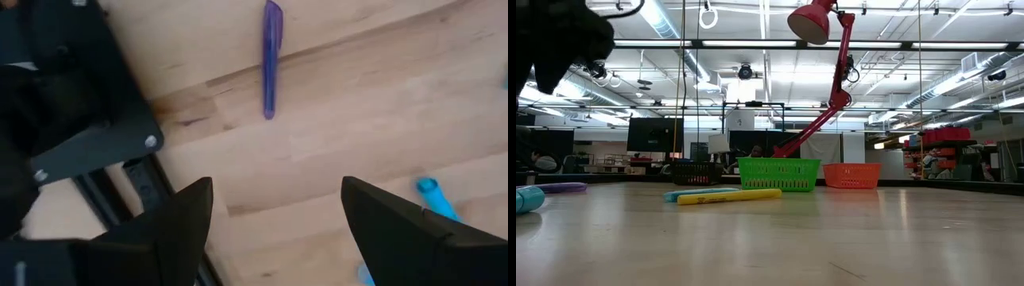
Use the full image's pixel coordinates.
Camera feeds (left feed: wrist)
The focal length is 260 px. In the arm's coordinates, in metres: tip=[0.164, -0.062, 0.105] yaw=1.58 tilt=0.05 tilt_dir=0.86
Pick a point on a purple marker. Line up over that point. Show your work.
Purple marker: at (271, 58)
Where the gripper would land: (262, 115)
Offset right in the image ≈ 0.005 m
Offset up in the image ≈ 0.047 m
Image right, in the arm's axes = (cos(yaw), sin(yaw)) = (cos(1.58), sin(1.58)) = (-0.009, 1.000)
Image up, in the arm's axes = (-sin(yaw), cos(yaw)) = (-1.000, -0.009)
Move = offset right × image right + offset up × image up = 0.005 × (-0.009, 1.000) + 0.047 × (-1.000, -0.009) = (-0.047, 0.005) m
New position = tip + move = (0.164, -0.062) + (-0.047, 0.005) = (0.117, -0.057) m
Distance to move = √((-0.047)² + 0.005²) = 0.047 m
Lined up already (within 0.02 m)? 0.047 ≥ 0.02, so no
